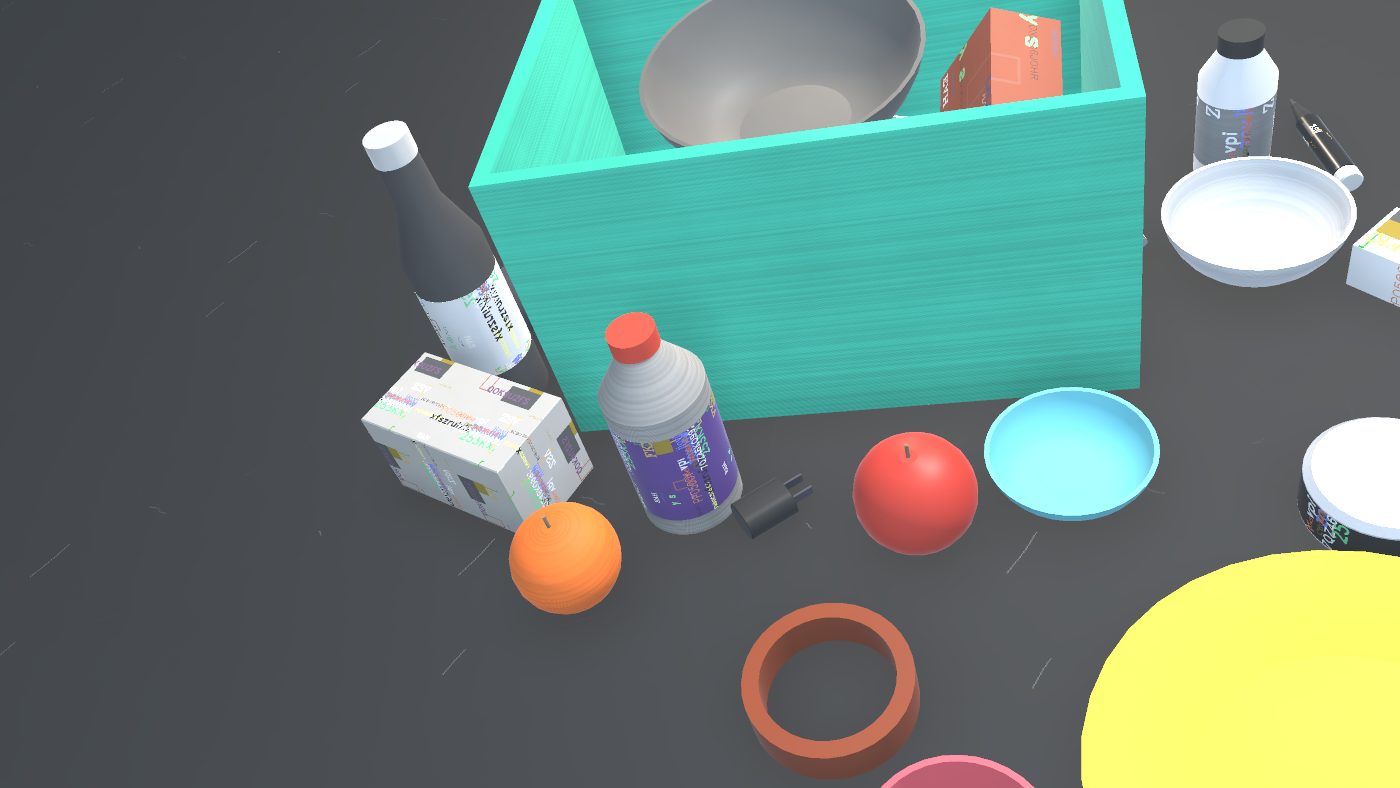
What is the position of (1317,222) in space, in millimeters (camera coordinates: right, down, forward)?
(416, -116, 820)

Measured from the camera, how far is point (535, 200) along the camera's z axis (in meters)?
0.722

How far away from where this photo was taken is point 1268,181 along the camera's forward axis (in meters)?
0.844

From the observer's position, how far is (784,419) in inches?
32.84

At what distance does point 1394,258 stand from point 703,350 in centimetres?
43.5

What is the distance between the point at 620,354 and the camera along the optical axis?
0.698 m

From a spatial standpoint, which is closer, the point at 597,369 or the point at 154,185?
the point at 597,369

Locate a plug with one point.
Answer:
(768, 506)

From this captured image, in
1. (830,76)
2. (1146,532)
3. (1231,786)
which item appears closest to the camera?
(1231,786)

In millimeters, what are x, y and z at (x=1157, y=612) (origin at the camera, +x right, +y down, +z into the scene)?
(244, 116, 648)

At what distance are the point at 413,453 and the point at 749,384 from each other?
0.231 m

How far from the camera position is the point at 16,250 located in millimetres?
1255

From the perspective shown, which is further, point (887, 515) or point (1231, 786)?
point (887, 515)

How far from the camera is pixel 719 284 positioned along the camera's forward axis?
0.755 metres

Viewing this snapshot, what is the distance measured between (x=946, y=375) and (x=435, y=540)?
362 mm

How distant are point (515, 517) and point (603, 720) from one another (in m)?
0.158

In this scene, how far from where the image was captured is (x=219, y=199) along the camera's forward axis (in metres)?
1.227

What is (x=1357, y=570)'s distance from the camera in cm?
63.9
